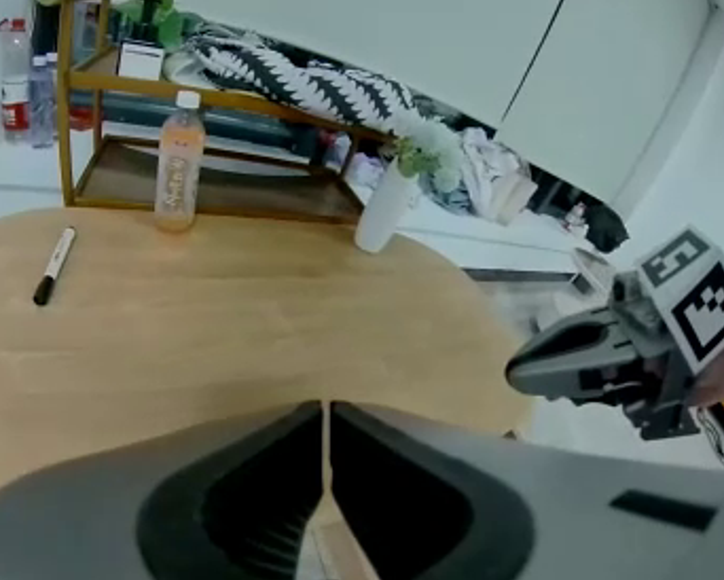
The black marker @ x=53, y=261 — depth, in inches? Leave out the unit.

12.2

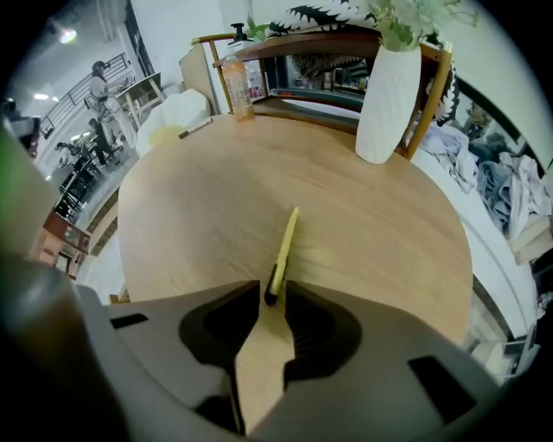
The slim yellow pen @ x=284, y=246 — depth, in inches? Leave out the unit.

5.0

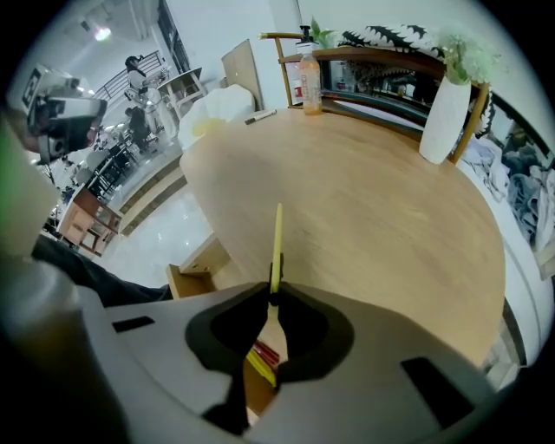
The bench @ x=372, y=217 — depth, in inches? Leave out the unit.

5.6

